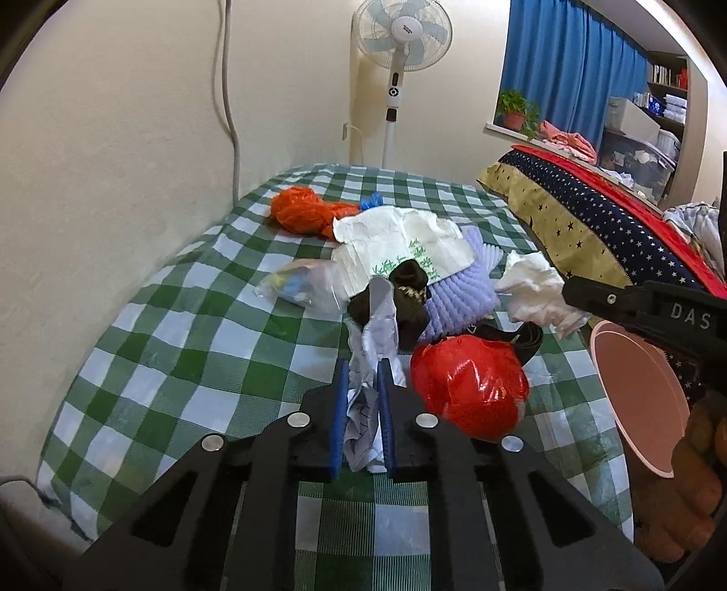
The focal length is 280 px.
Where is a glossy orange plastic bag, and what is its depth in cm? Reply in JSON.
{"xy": [300, 210], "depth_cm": 30.2}
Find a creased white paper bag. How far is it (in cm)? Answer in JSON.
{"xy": [391, 246], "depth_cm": 24.4}
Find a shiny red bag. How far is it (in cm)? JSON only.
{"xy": [468, 387], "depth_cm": 14.9}
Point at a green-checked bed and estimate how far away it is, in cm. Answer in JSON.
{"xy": [191, 346], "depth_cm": 17.4}
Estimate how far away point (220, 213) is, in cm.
35.7
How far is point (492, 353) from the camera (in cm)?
16.3
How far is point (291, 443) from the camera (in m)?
0.07
